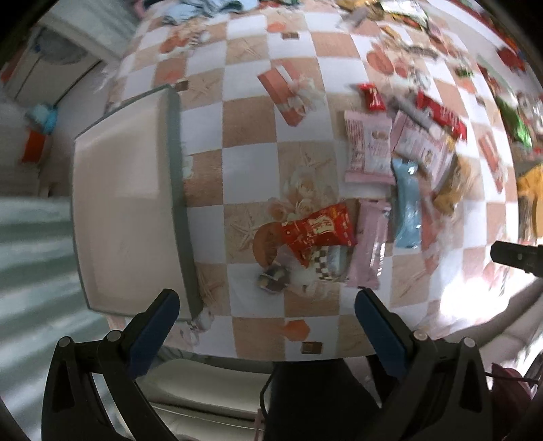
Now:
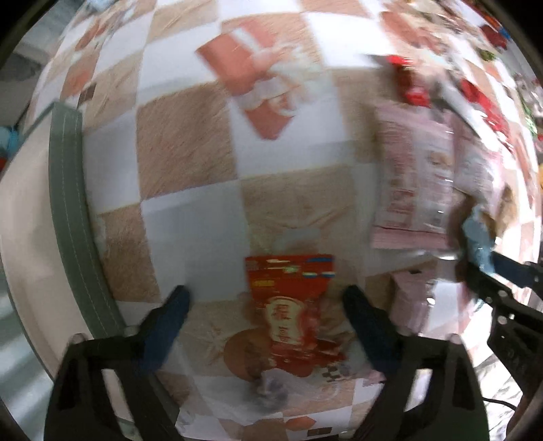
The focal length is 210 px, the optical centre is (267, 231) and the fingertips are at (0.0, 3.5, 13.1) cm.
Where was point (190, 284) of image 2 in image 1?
[240, 190]
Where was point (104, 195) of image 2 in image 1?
[195, 144]
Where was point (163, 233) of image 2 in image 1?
[233, 164]
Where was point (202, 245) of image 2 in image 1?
[252, 170]
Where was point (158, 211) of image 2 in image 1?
[232, 153]
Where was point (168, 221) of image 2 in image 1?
[237, 158]
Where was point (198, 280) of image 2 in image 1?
[247, 190]
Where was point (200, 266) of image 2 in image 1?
[248, 181]
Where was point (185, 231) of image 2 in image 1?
[244, 163]
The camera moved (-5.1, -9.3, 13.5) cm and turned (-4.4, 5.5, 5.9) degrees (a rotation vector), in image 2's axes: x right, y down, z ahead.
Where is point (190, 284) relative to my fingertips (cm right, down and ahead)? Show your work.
In image 1: (240, 190)
Lens distortion: small
Without the rotation = (240, 190) rotated by (4.4, -5.5, -5.9) degrees = (213, 176)
Parallax in y = 176 - 284 = -108 px
Pixels from centre = 176 - 231 = -55 px
Depth = (focal length * move down - pixels from centre * move ahead) / parallax = (210 * (-9.3) - (-55) * 13.5) / (-108) = (-1953 - (-742.5)) / (-108) = -1210.5 / (-108) = 11.2 cm
Right of the camera ≈ -4.4 cm
Down from the camera ≈ 3.1 cm
Offset = (right, down, depth) - fingertips = (-4.4, 3.1, 11.2) - (0.0, 3.5, 13.1) = (-4.4, -0.4, -1.9) cm
Would closing now pinch that exact spot? maybe
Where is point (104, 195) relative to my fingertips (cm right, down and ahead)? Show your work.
In image 1: (195, 144)
Lens distortion: too large to triangulate
Estimated depth ≈ 11.2 cm
Right of the camera ≈ -11.4 cm
Down from the camera ≈ -2.5 cm
Offset = (right, down, depth) - fingertips = (-11.4, -2.5, 11.2) - (0.0, 3.5, 13.1) = (-11.4, -6.0, -1.9) cm
Would closing now pinch that exact spot? no
